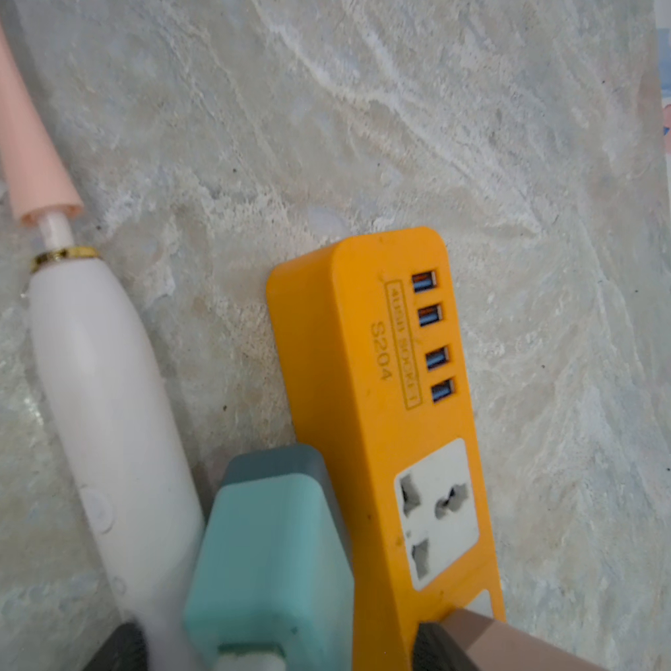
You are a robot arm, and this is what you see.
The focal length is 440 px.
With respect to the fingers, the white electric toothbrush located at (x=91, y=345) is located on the left.
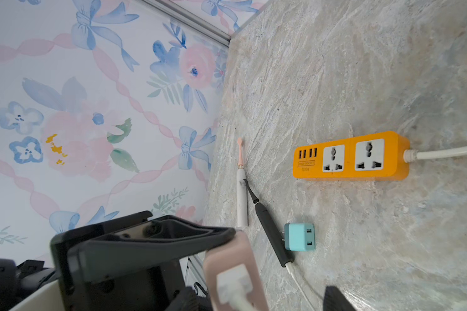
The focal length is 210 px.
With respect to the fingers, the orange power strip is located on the right.
